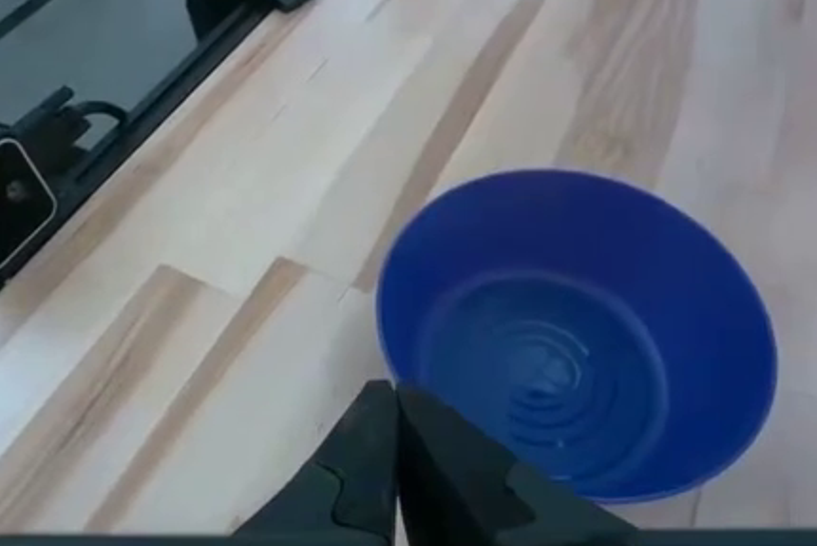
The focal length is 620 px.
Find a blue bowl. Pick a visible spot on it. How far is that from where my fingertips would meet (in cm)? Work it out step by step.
Where the fingertips would meet: at (392, 400), depth: about 10.9 cm
Blue bowl: at (572, 318), depth: about 23.6 cm
Ahead = object depth - fingertip depth = 23.6 - 10.9 = 12.7 cm
Right of the fingertips: about 8.2 cm
Down from the fingertips: about -0.9 cm
Total distance = sqrt(ahead^2 + right^2 + down^2) = sqrt(12.7^2 + 8.2^2 + (-0.9)^2) = 15.1 cm
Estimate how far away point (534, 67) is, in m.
0.322
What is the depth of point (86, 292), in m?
0.255
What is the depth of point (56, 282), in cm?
25.8
